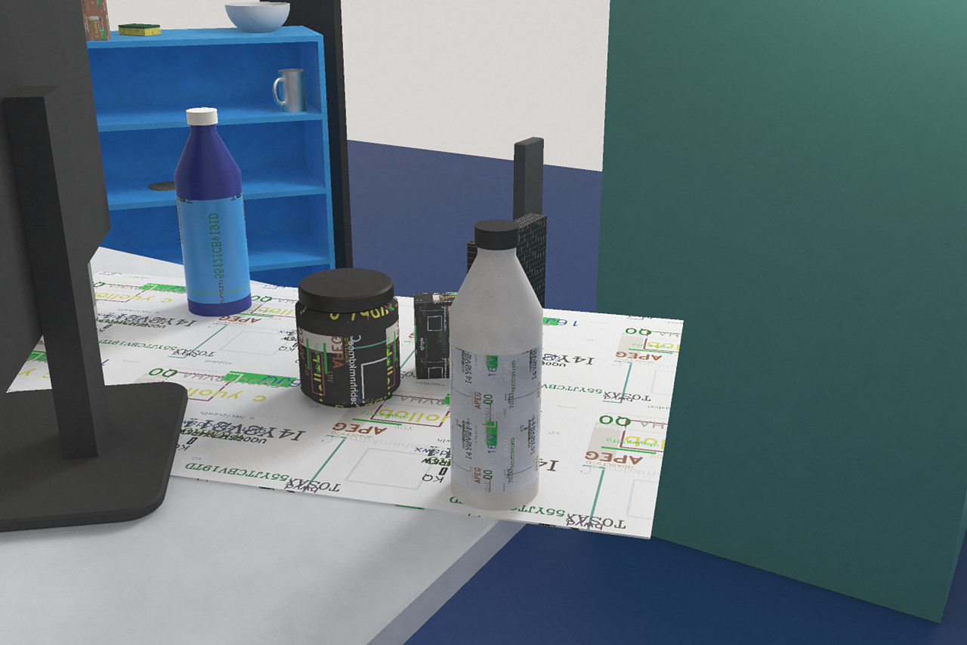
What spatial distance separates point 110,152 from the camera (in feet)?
9.11

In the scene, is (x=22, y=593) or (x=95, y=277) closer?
(x=22, y=593)

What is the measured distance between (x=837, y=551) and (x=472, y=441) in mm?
1544

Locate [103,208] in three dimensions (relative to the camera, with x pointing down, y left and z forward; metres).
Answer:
(-0.109, 0.364, 0.971)

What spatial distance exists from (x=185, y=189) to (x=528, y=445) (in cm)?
51.5

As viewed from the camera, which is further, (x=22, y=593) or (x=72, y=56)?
(x=72, y=56)

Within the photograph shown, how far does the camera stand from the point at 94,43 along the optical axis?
2.41 metres

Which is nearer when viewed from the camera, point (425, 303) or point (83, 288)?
point (83, 288)

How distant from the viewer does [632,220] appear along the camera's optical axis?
202.7cm

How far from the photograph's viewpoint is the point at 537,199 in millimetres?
2881

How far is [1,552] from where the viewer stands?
2.202ft

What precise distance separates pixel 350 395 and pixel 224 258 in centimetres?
28.3

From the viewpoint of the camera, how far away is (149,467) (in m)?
0.75

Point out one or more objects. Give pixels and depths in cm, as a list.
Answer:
- bottle (211, 221): 104.2 cm

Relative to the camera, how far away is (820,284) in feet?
6.14

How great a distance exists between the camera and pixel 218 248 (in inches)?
41.47

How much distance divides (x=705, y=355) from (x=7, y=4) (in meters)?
1.57

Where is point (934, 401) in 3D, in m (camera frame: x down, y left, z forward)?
(0.143, -0.814, 1.831)
